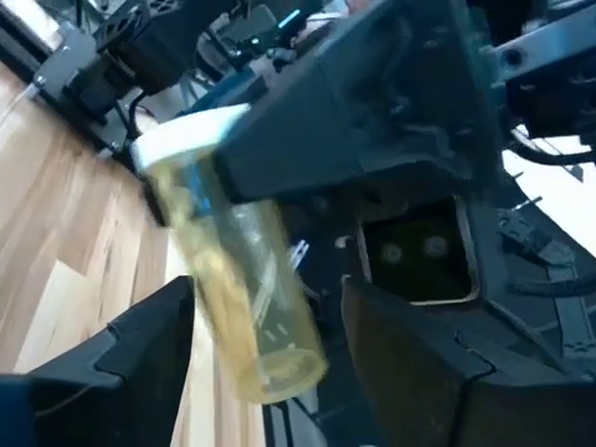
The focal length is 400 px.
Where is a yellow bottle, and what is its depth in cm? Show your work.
Pixel: (230, 236)
Opposite edges: (186, 117), (273, 402)
Apparent size = √((273 − 186)² + (402 − 117)²) = 298 px
Physical size ≈ 7.7 cm
Distance = focal length × physical size / apparent size = 400 × 7.7 / 298 = 10.3 cm
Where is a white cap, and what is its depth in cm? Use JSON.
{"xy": [196, 130], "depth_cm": 10.2}
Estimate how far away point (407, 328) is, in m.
0.075
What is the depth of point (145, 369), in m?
0.062
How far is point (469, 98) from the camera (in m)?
0.122
